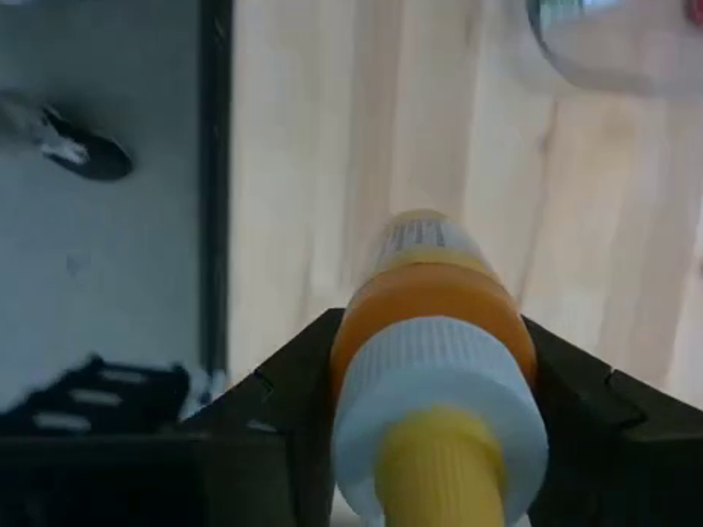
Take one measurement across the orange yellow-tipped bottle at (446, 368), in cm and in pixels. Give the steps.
True span ≈ 3.3 cm
Opposite edges: (332, 372), (535, 366)
Span in pixels = √((535 - 332)² + (372 - 366)²) = 203 px
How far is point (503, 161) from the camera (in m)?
0.28
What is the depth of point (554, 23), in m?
0.27
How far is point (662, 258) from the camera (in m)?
0.28
